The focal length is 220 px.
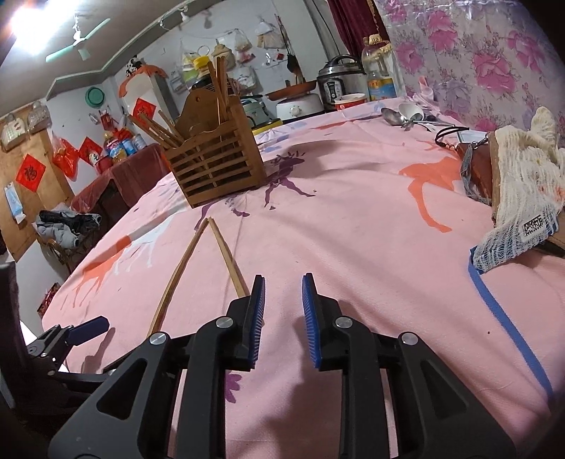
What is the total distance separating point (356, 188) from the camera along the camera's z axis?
22.8 cm

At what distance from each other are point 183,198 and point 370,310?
0.42 m

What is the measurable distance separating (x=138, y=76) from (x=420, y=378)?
3033 mm

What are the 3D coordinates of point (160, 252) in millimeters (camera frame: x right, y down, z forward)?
(-175, 38, 274)

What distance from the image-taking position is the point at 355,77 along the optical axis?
74.5 cm

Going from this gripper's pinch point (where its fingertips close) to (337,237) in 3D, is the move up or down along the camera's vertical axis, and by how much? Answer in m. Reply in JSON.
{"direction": "up", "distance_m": 0.027}

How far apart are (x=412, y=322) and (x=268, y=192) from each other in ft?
0.79

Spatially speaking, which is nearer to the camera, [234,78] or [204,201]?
[204,201]

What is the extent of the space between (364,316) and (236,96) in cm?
35.1

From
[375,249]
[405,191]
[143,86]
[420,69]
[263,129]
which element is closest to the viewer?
[375,249]

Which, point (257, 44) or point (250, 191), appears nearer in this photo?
point (250, 191)

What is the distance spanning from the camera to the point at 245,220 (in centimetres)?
25.8

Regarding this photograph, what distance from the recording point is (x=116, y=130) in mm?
2182

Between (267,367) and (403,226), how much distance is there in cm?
14.4

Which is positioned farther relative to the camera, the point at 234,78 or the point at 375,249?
the point at 234,78

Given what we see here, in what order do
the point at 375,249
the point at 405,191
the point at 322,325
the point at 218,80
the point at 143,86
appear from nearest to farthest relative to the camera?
the point at 322,325 < the point at 375,249 < the point at 405,191 < the point at 218,80 < the point at 143,86

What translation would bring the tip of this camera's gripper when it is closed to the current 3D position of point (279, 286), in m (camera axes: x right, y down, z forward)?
(-0.004, 0.008, 0.027)

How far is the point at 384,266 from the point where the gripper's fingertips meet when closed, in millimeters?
69

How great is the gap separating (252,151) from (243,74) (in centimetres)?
230.7

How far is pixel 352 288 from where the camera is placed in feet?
0.43

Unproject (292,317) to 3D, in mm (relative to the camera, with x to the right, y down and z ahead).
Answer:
(6, 58, 130)

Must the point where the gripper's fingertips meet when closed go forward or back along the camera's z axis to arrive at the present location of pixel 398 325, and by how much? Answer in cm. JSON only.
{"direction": "back", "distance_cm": 3.2}

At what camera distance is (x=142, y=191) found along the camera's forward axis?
1.66 meters

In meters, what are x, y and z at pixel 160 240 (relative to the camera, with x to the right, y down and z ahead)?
(-0.194, 0.024, 0.305)

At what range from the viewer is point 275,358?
0.355ft

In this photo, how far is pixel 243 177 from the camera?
0.34m

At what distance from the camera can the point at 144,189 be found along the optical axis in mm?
1695
